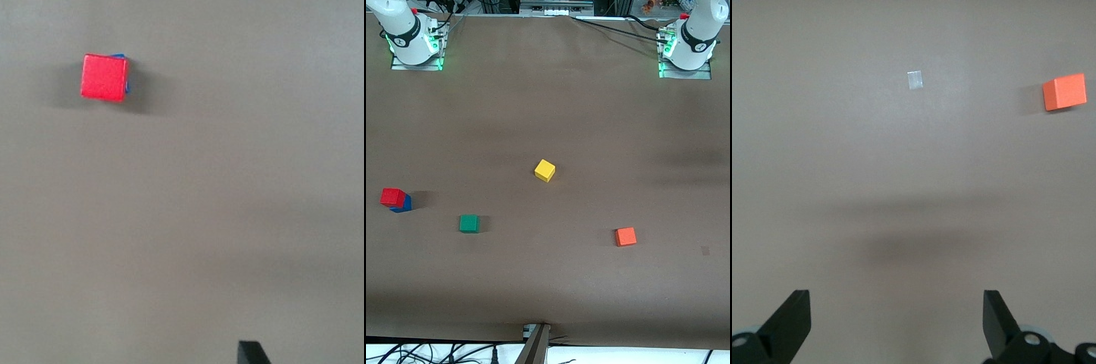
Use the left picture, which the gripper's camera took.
How far are the tips of the gripper jaws from the red block seen at (104, 77) (cm)? -> 38.6cm
